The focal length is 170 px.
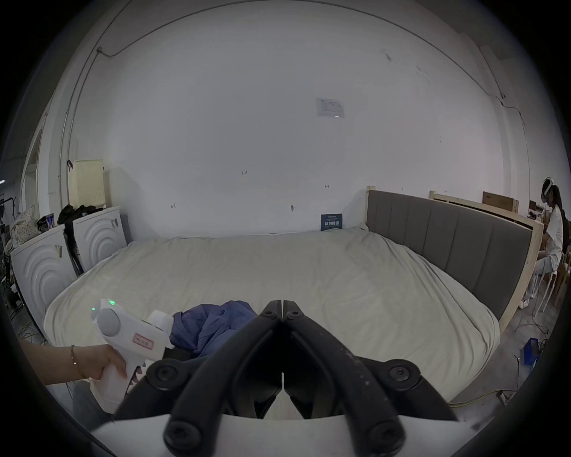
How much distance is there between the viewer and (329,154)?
1165 mm

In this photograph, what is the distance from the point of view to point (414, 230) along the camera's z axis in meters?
0.672

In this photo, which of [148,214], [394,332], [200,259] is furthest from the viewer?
[148,214]

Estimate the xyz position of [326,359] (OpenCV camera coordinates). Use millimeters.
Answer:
(16, 50, 51)

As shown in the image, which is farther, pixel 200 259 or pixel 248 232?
pixel 248 232

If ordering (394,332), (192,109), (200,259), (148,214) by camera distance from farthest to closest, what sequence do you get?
(148,214) → (192,109) → (200,259) → (394,332)

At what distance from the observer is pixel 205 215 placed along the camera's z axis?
122.9 cm

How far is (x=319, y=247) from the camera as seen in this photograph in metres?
0.916

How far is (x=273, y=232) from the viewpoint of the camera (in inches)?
51.06

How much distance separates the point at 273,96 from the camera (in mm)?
1016

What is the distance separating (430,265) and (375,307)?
35.2cm

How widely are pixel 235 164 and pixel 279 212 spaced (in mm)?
489

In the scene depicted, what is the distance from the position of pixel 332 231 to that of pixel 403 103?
1441mm

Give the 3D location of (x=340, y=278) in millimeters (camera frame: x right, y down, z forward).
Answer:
(209, 188, 612)

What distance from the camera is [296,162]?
117.2 centimetres

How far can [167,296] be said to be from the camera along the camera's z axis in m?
0.495

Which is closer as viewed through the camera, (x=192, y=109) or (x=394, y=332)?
(x=394, y=332)

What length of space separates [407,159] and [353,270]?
126.9 centimetres

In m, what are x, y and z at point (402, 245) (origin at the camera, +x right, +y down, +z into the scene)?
(0.623, 0.085, 0.761)

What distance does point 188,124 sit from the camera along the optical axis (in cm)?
102.0

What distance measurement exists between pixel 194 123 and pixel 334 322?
1505 mm

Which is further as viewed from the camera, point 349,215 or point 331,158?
point 349,215

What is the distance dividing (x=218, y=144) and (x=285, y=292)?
44.03 inches
